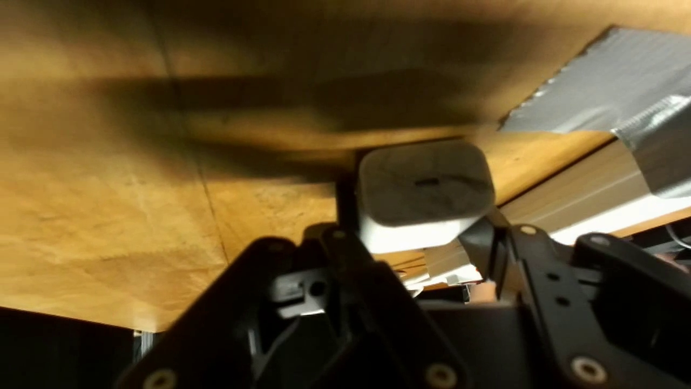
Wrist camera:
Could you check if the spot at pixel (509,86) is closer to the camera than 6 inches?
Yes
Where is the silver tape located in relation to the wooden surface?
The silver tape is stuck on the wooden surface, across its edge.
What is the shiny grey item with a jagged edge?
A piece of silver tape.
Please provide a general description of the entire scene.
A black mechanical gripper is positioned around a small, pale object with rounded corners near the edge of a wooden surface. A piece of silver tape lies across the edge of the wood, and dark shadows fall over the surface.
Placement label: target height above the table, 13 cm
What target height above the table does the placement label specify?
13 cm.
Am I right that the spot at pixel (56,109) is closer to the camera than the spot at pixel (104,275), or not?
Yes
